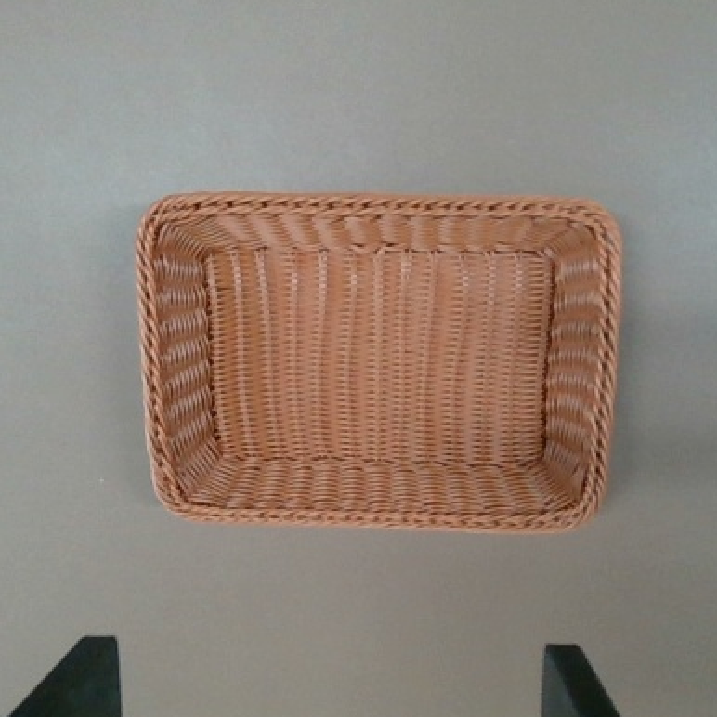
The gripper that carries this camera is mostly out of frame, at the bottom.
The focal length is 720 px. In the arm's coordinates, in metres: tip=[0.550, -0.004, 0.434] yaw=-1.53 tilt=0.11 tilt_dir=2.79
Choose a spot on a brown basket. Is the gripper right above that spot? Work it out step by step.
Brown basket: at (391, 361)
Spot straight below the gripper: (385, 389)
Gap right in the picture: about 0.005 m
Gap up in the picture: about 0.024 m
Picture right, in the arm's axes = (cos(yaw), sin(yaw)) = (cos(-1.53), sin(-1.53)) = (0.041, -0.999)
Picture up, in the arm's axes = (-sin(yaw), cos(yaw)) = (0.999, 0.041)
Move = gap right * picture right + gap up * picture up = 0.005 * (0.041, -0.999) + 0.024 * (0.999, 0.041) = (0.024, -0.004) m
New position = tip + move = (0.550, -0.004) + (0.024, -0.004) = (0.574, -0.008) m
Length of the move = sqrt(0.024^2 + (-0.004)^2) = 0.024 m
Lined up (within 0.02 m)? 0.024 >= 0.02, so no
